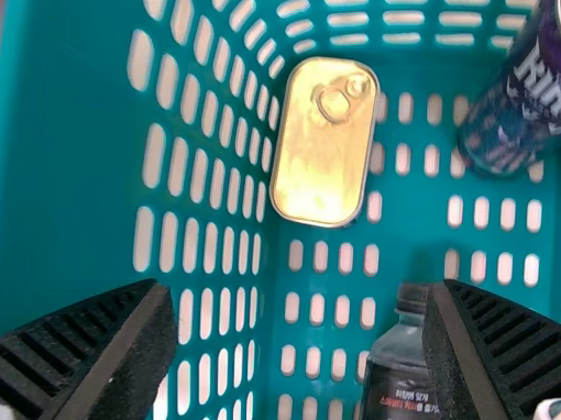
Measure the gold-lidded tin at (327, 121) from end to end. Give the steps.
Actual span ≈ 10.4 cm
Opposite edges: (311, 223), (337, 59)
Span in the image = √((337 − 311)² + (223 − 59)²) = 166 px
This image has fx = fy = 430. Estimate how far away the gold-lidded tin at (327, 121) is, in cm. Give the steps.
Depth = focal length × actual span / span in the image = 430 × 10.4 / 166 = 26.9 cm
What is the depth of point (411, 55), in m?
0.29
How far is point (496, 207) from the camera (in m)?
0.30
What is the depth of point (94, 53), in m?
0.14
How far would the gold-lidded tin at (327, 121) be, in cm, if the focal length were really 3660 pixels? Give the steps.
Depth = focal length × actual span / span in the image = 3660 × 10.4 / 166 = 229.3 cm
